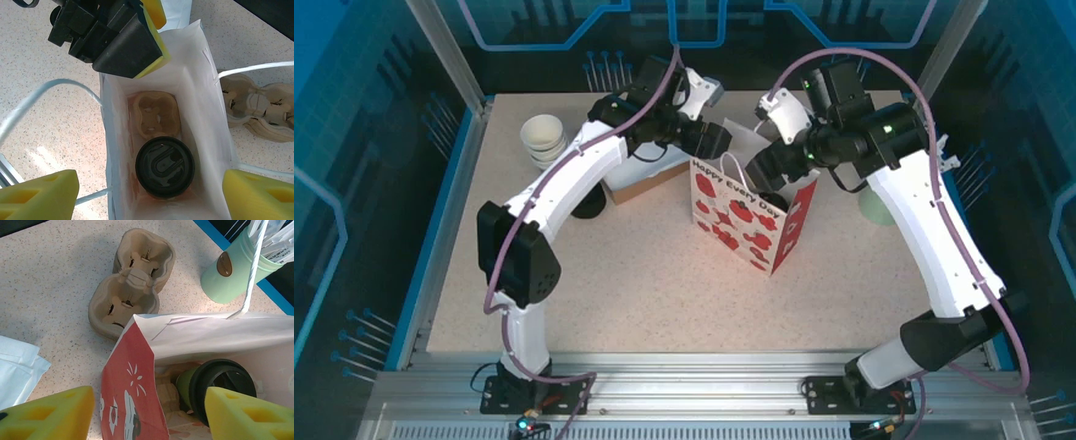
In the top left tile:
distance between the takeout coffee at (165, 167) and the cardboard carrier at (154, 113): 17 cm
the takeout coffee at (165, 167) breadth: 9 cm
depth at the cardboard carrier at (154, 113): 41 cm
